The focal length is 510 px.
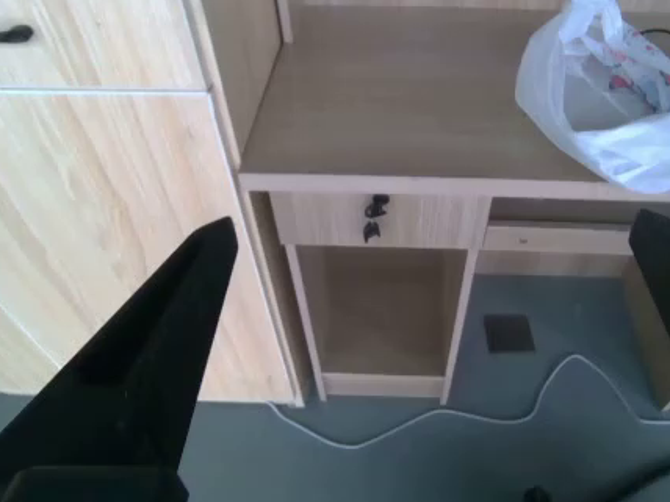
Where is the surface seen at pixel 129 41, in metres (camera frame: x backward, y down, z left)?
(-0.530, -0.208, 0.203)

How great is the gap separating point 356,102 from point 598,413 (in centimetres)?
86.0

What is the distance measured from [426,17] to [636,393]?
917 mm

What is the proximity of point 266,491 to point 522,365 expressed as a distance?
2.024 ft

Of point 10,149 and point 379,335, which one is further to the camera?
point 379,335

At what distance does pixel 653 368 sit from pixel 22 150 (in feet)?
4.095

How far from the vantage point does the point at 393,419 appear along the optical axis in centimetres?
109.8

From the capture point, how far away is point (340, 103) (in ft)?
2.390

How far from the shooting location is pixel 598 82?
73.8 centimetres

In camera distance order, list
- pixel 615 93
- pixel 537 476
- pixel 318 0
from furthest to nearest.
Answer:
pixel 537 476, pixel 318 0, pixel 615 93

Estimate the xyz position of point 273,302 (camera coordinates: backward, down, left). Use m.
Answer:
(-0.839, 0.084, 0.098)

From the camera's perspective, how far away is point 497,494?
39.00 inches

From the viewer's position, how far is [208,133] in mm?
603

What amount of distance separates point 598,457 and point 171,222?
37.40 inches

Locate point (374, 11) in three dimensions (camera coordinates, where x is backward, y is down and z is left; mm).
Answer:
(-893, -417, -71)

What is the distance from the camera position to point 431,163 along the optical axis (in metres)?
0.642

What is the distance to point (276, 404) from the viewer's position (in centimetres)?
113.4

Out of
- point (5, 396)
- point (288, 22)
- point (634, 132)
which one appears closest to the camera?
point (634, 132)

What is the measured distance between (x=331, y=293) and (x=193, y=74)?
694mm

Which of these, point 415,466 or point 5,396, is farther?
point 5,396

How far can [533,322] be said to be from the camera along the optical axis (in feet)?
3.984

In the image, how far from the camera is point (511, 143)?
66.2cm

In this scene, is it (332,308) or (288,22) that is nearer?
(288,22)
